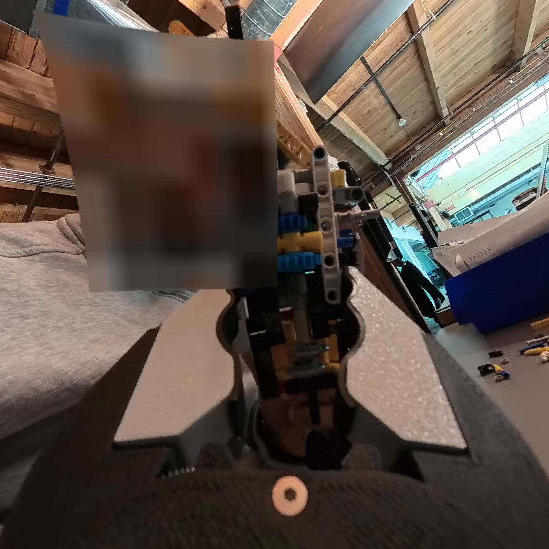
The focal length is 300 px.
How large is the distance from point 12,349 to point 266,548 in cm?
24.4

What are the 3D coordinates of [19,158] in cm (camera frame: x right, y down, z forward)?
(-217.2, -97.5, 276.1)

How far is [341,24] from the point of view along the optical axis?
2.192 meters

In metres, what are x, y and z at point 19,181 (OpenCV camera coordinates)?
(-1.947, -0.701, 2.469)

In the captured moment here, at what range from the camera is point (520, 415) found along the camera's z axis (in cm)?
20.5

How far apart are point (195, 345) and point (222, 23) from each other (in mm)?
2785

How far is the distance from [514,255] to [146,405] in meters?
0.506

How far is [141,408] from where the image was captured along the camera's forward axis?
6.8cm

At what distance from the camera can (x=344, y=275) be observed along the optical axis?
122mm

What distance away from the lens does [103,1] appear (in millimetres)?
1565

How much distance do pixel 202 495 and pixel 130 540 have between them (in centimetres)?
1.1

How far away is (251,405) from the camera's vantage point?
283 mm

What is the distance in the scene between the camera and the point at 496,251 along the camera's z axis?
1.403 feet

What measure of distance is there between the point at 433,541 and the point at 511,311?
1.647 ft

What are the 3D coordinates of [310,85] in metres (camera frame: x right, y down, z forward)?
(0.294, -1.416, 2.329)

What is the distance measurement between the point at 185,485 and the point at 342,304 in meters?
0.093

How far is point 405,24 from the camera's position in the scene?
11.059ft

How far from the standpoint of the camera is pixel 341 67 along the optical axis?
2.209 metres
